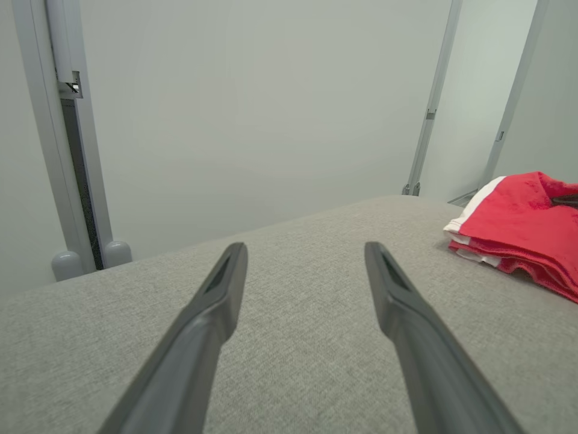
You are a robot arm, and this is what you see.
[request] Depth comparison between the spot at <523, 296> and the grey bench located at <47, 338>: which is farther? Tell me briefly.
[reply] Probably the spot at <523, 296>.
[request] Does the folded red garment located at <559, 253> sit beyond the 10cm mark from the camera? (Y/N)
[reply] Y.
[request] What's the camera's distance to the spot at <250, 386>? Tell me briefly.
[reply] Estimated at 14.4cm.
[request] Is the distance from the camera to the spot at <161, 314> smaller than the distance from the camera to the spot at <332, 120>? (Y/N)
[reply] Y.
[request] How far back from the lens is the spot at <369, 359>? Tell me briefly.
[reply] Roughly 16.1cm.
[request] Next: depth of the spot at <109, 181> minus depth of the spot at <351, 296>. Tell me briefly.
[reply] 27.5cm behind.
